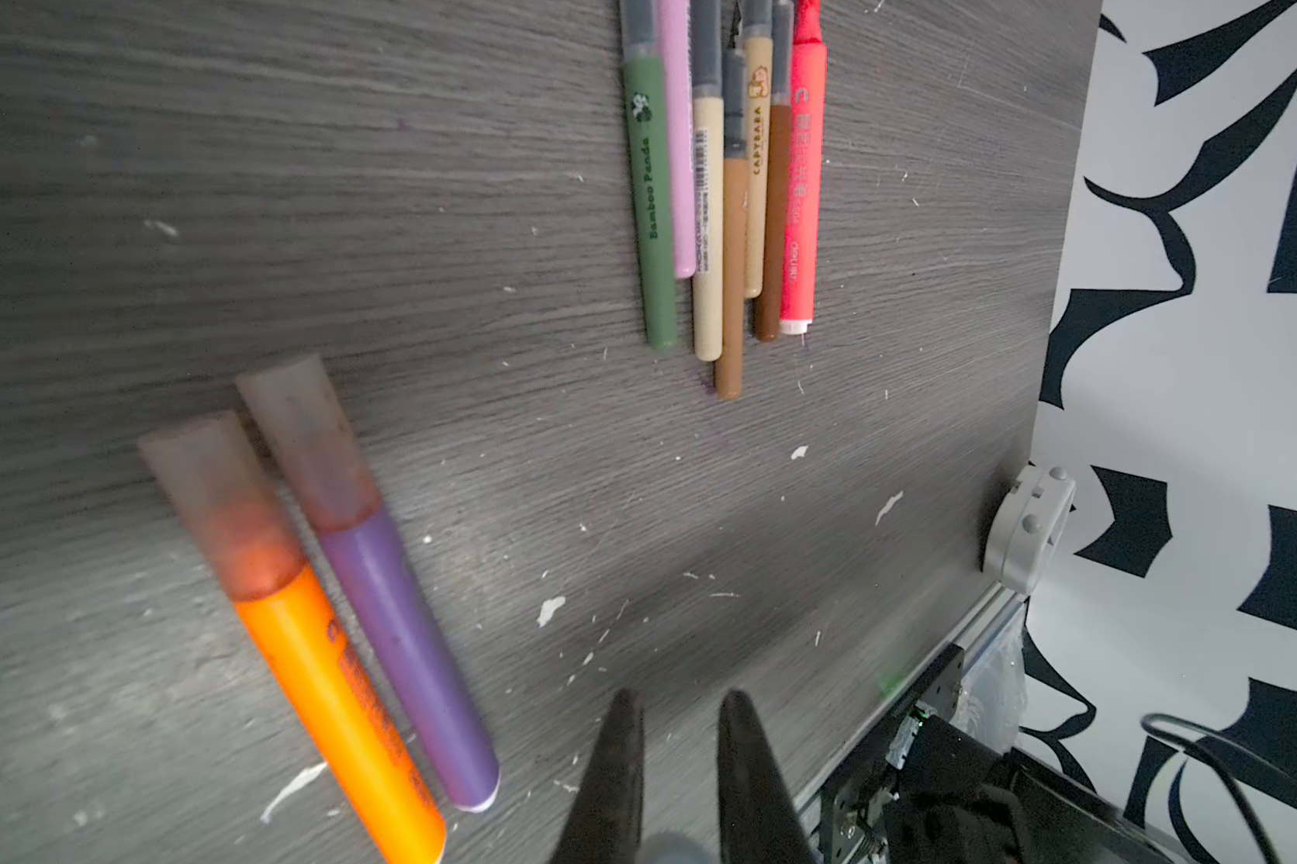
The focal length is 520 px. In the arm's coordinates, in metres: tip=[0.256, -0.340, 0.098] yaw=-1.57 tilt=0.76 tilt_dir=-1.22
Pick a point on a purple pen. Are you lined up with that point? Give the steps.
Purple pen: pixel (412, 653)
Going straight down, the gripper lands at: (480, 558)
Gap right in the image ≈ -0.024 m
Gap up in the image ≈ -0.014 m
Image right, in the arm's axes = (cos(yaw), sin(yaw)) = (cos(-1.57), sin(-1.57)) = (0.001, -1.000)
Image up, in the arm's axes = (-sin(yaw), cos(yaw)) = (1.000, 0.001)
Move = gap right × image right + gap up × image up = -0.024 × (0.001, -1.000) + (-0.014) × (1.000, 0.001) = (-0.014, 0.024) m
New position = tip + move = (0.256, -0.340) + (-0.014, 0.024) = (0.242, -0.316) m
Distance to move = √((-0.014)² + 0.024²) = 0.028 m
Lined up (within 0.02 m)? 0.028 ≥ 0.02, so no
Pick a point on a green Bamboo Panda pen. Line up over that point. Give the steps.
Green Bamboo Panda pen: pixel (658, 225)
Going straight down, the gripper lands at: (480, 558)
Gap right in the image ≈ 0.059 m
Gap up in the image ≈ 0.092 m
Image right, in the arm's axes = (cos(yaw), sin(yaw)) = (cos(-1.57), sin(-1.57)) = (0.001, -1.000)
Image up, in the arm's axes = (-sin(yaw), cos(yaw)) = (1.000, 0.001)
Move = gap right × image right + gap up × image up = 0.059 × (0.001, -1.000) + 0.092 × (1.000, 0.001) = (0.092, -0.059) m
New position = tip + move = (0.256, -0.340) + (0.092, -0.059) = (0.348, -0.399) m
Distance to move = √(0.092² + (-0.059)²) = 0.109 m
Already lined up (within 0.02 m)? 0.109 ≥ 0.02, so no
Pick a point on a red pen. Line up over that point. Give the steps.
Red pen: pixel (800, 186)
Going straight down, the gripper lands at: (480, 558)
Gap right in the image ≈ 0.125 m
Gap up in the image ≈ 0.110 m
Image right, in the arm's axes = (cos(yaw), sin(yaw)) = (cos(-1.57), sin(-1.57)) = (0.001, -1.000)
Image up, in the arm's axes = (-sin(yaw), cos(yaw)) = (1.000, 0.001)
Move = gap right × image right + gap up × image up = 0.125 × (0.001, -1.000) + 0.110 × (1.000, 0.001) = (0.110, -0.125) m
New position = tip + move = (0.256, -0.340) + (0.110, -0.125) = (0.366, -0.465) m
Distance to move = √(0.110² + (-0.125)²) = 0.167 m
Already lined up (within 0.02 m)? 0.167 ≥ 0.02, so no
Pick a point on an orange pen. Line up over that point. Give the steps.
Orange pen: pixel (340, 710)
Going straight down, the gripper lands at: (480, 558)
Gap right in the image ≈ -0.041 m
Gap up in the image ≈ -0.021 m
Image right, in the arm's axes = (cos(yaw), sin(yaw)) = (cos(-1.57), sin(-1.57)) = (0.001, -1.000)
Image up, in the arm's axes = (-sin(yaw), cos(yaw)) = (1.000, 0.001)
Move = gap right × image right + gap up × image up = -0.041 × (0.001, -1.000) + (-0.021) × (1.000, 0.001) = (-0.021, 0.041) m
New position = tip + move = (0.256, -0.340) + (-0.021, 0.041) = (0.235, -0.299) m
Distance to move = √((-0.021)² + 0.041²) = 0.046 m
Already lined up (within 0.02 m)? 0.046 ≥ 0.02, so no
